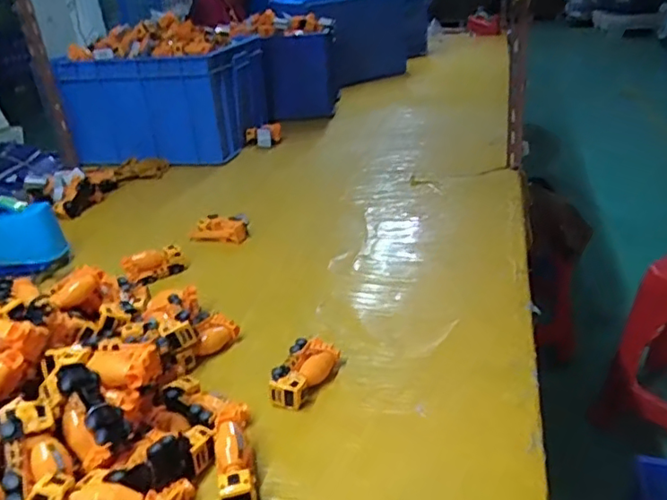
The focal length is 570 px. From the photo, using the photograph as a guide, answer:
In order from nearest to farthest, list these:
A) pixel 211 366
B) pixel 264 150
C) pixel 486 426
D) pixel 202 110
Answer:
pixel 486 426
pixel 211 366
pixel 202 110
pixel 264 150

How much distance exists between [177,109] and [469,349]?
1126 mm

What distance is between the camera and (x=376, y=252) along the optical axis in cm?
105.2

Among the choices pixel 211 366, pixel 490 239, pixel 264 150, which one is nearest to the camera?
pixel 211 366

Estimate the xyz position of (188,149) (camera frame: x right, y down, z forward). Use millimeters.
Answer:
(-411, -286, 1616)

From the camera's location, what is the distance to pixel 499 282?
90.7 centimetres

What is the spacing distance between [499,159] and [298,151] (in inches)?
22.63

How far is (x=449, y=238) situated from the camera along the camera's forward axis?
1.028 meters

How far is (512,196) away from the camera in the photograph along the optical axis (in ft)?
3.843

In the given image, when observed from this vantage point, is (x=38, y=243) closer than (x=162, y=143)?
Yes

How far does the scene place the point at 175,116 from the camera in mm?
1569

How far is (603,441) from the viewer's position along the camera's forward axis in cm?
132.7

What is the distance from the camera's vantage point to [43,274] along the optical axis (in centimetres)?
105.6

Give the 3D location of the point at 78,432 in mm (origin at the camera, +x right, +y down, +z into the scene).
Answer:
(-245, 176, 548)

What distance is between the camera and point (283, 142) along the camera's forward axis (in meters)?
1.772

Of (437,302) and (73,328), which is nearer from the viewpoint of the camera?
(73,328)

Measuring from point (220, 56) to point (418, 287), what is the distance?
97.8 cm

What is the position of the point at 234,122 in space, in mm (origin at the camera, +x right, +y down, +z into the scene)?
(-292, -377, 1681)

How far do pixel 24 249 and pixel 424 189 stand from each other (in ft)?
2.703

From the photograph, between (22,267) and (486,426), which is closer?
(486,426)

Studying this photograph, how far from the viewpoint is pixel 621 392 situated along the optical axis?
1390 mm

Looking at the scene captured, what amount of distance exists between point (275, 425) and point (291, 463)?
68mm

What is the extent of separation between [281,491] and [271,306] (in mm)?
338
